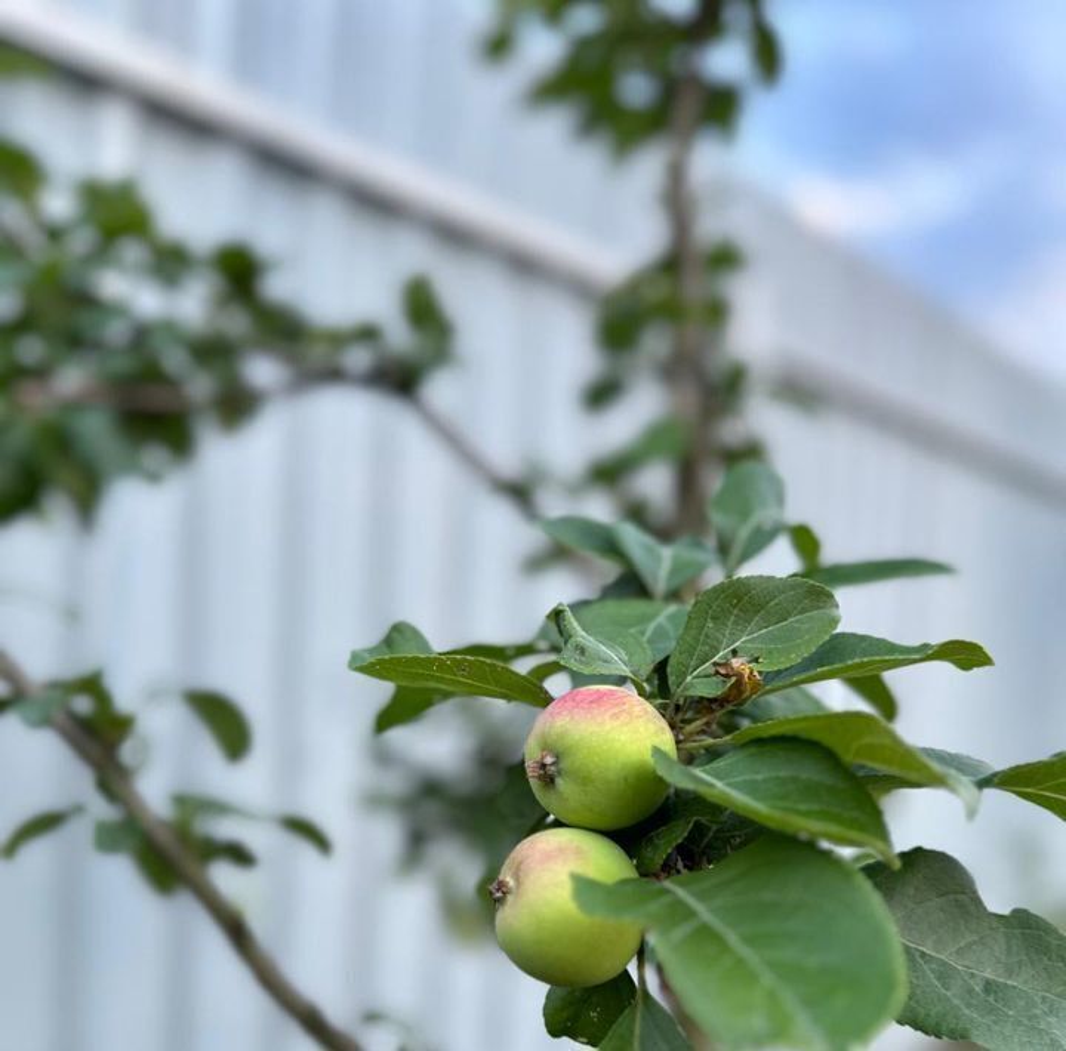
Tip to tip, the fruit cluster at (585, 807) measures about 0.083 m.
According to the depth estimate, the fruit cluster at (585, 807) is 0.549 m from the camera.
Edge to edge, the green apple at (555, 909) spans 0.039 m.
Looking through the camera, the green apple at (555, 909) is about 0.521 m away.
